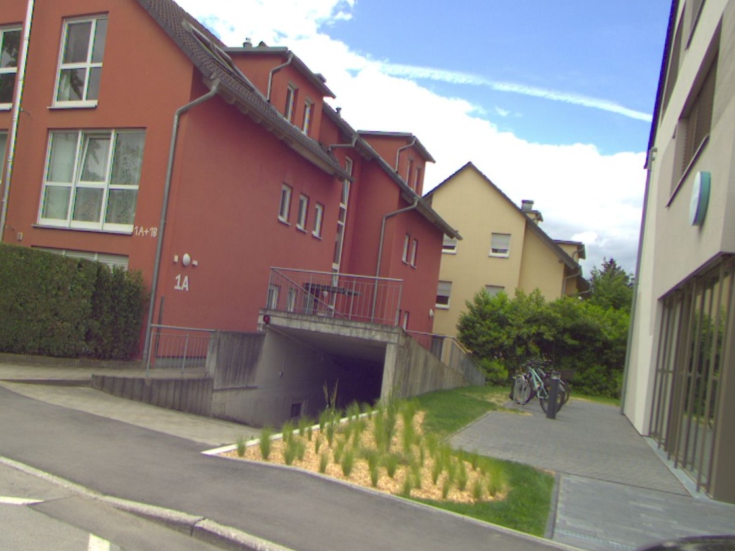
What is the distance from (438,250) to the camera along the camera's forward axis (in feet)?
95.9

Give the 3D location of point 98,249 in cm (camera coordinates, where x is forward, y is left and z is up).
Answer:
(1359, 590, 56)

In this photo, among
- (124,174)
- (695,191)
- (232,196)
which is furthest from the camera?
(232,196)

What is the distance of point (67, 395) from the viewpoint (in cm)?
897

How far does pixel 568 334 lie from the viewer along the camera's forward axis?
1103 inches

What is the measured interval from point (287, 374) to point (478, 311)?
14.6 meters

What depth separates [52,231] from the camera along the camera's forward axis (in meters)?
14.1

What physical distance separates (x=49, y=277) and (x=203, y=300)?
4060mm

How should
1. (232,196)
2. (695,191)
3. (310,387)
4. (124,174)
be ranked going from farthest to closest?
(310,387) → (232,196) → (124,174) → (695,191)

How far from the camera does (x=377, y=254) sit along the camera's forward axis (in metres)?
23.0

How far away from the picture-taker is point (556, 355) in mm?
28419

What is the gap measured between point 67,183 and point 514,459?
11564 mm

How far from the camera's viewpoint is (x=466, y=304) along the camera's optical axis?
34669 mm

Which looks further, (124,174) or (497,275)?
(497,275)

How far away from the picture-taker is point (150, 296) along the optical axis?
42.6 feet

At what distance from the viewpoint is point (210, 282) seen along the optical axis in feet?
47.8

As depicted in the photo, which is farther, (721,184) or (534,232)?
(534,232)

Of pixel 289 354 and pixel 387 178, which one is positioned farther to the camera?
pixel 387 178

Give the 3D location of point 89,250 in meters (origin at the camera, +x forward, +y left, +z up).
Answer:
(13.69, 6.16, 0.55)

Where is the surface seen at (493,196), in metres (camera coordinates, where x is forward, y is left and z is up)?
(34.86, -6.34, 3.89)

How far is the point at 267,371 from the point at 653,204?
1090 cm

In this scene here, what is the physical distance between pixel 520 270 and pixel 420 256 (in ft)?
31.3

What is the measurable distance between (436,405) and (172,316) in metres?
5.79
